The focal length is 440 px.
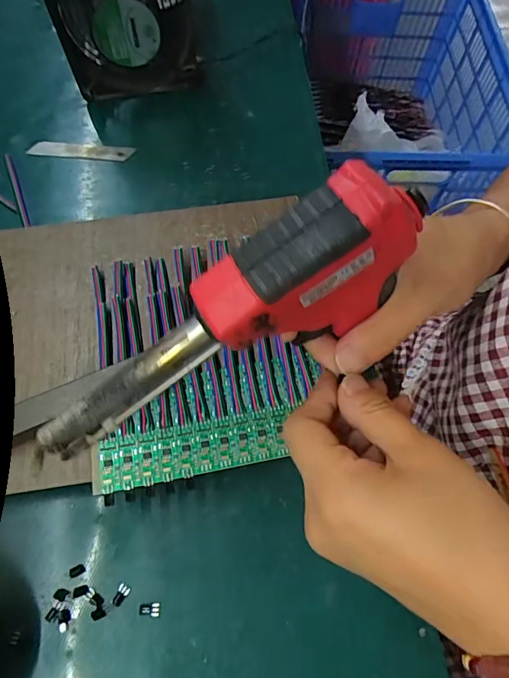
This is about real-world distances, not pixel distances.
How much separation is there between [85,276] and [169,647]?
25.0cm

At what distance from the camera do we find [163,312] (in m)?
0.31

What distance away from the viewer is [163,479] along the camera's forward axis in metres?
0.27

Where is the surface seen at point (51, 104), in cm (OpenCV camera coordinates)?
(-20.6, -23.7, 44.3)

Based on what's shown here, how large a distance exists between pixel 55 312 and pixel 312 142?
0.28m

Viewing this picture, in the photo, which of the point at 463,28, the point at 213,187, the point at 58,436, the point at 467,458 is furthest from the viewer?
the point at 463,28

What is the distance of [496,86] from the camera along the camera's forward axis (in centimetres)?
97.3

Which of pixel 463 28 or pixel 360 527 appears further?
pixel 463 28

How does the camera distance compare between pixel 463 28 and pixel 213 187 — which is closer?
pixel 213 187

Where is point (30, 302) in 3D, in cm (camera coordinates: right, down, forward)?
(-16.2, -2.6, 31.7)

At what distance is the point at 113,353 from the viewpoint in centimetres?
30.3

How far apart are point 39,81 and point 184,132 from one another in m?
0.17

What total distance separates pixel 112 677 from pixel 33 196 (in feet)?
1.21

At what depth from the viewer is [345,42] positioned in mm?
1206

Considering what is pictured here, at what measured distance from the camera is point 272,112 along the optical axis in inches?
17.30

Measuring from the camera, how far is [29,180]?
39.9cm

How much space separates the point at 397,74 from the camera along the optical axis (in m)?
1.30

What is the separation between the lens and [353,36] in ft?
3.95

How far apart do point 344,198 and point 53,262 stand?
0.26 m

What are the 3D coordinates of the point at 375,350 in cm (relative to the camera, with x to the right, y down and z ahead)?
(5.9, 0.5, 21.5)

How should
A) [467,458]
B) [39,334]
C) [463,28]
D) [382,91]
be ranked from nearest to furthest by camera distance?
1. [467,458]
2. [39,334]
3. [463,28]
4. [382,91]

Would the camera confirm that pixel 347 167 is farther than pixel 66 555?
No

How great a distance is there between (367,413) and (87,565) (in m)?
0.21
